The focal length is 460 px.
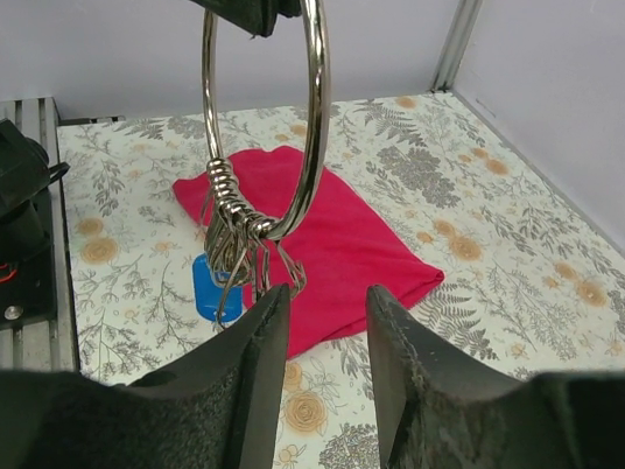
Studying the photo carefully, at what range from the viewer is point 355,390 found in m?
0.44

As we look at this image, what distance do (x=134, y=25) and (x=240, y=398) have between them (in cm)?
72.7

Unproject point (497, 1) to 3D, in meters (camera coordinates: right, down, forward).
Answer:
(0.329, -0.414, 0.795)

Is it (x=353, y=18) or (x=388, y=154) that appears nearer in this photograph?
(x=388, y=154)

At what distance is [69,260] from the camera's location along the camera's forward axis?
19.95 inches

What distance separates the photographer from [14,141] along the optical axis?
0.41m

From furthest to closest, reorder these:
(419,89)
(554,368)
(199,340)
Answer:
(419,89), (554,368), (199,340)

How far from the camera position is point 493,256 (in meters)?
0.60

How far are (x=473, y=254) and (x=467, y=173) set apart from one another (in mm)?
181

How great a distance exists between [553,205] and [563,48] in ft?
0.81

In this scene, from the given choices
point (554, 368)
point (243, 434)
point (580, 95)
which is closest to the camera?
point (243, 434)

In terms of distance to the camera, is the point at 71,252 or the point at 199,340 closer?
the point at 199,340

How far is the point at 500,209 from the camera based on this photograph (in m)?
0.67

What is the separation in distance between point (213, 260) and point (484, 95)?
0.83m

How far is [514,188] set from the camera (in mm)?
714

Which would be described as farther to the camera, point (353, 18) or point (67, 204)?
point (353, 18)

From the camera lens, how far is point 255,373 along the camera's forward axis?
0.09m

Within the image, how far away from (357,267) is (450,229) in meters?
0.17

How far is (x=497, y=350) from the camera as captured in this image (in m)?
0.50

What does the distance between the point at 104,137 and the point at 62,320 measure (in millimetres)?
305

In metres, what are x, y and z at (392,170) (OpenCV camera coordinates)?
(0.122, -0.097, 0.697)

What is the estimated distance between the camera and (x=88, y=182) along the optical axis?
0.59 m

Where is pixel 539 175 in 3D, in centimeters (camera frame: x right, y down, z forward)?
(38.1, -9.9, 74.9)
